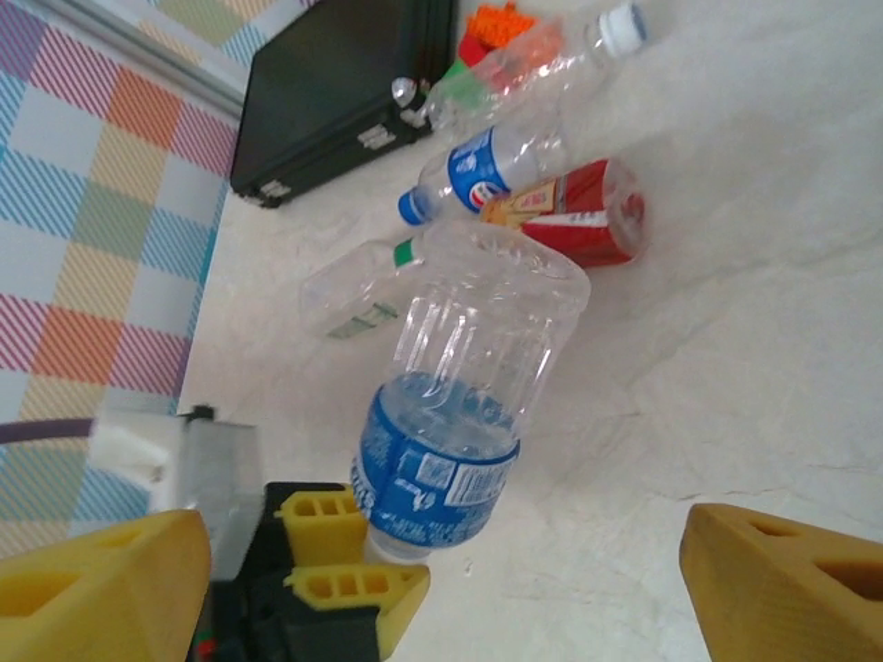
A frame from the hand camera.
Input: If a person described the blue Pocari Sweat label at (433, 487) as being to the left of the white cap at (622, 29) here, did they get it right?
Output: Yes.
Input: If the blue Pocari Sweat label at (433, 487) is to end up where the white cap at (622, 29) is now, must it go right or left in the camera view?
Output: Right.
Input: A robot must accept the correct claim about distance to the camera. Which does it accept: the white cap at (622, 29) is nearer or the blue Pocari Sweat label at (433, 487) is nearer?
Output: The blue Pocari Sweat label is nearer.
